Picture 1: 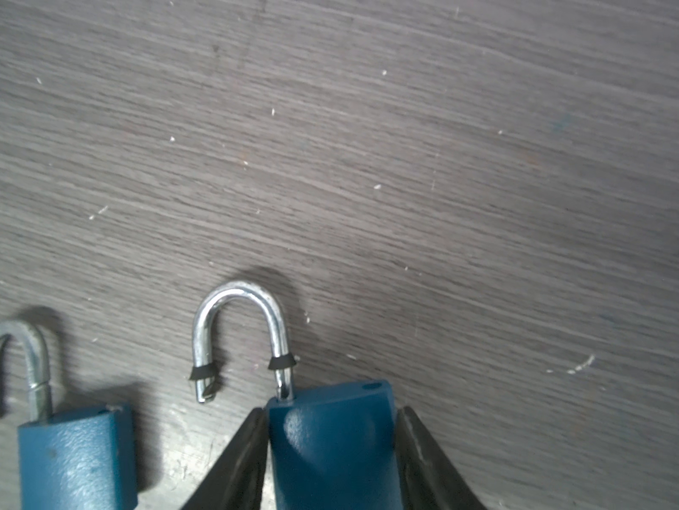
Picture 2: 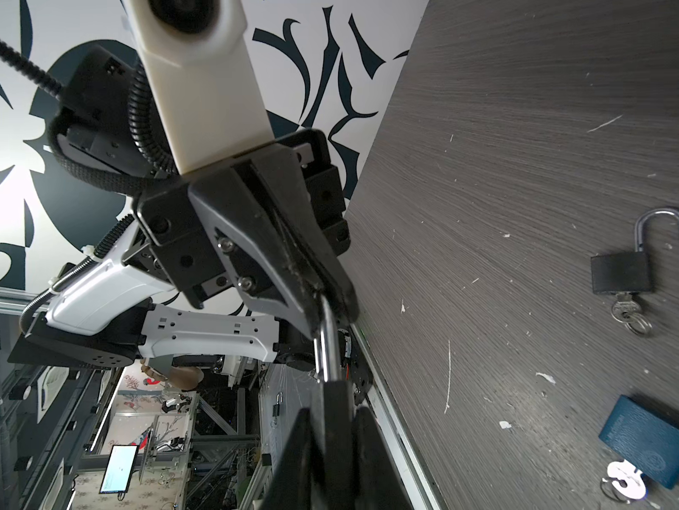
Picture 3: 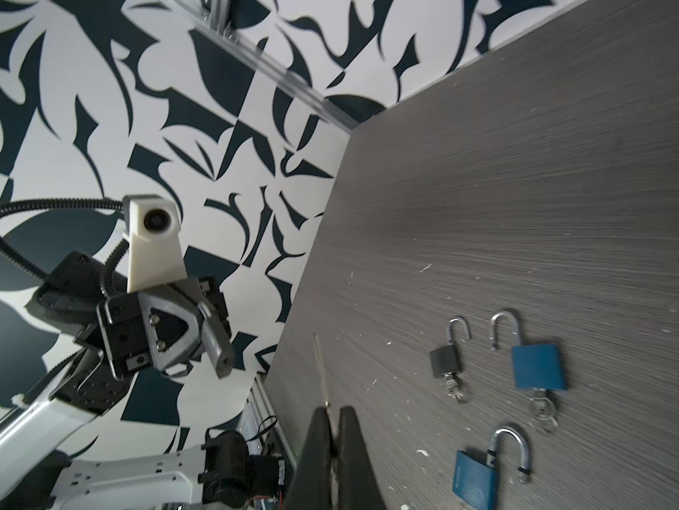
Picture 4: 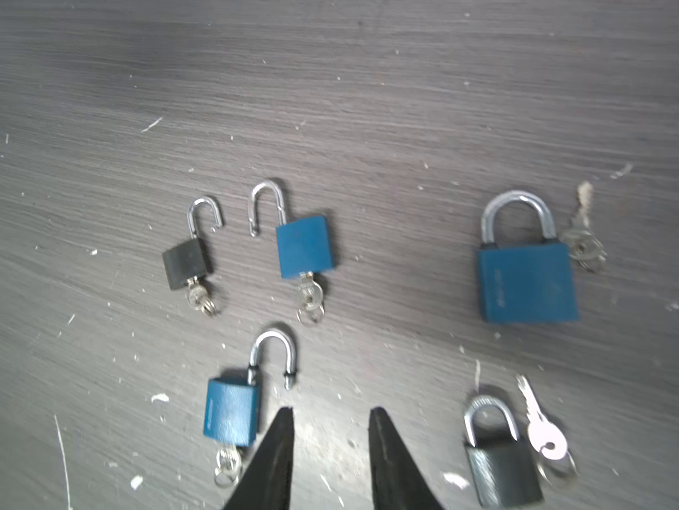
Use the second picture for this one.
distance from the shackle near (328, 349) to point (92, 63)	19 cm
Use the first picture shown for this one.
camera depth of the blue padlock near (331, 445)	8 cm
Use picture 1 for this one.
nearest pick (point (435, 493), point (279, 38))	point (435, 493)
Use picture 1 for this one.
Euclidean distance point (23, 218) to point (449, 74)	19 cm
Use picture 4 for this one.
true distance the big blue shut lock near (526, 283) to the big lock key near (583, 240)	4 cm
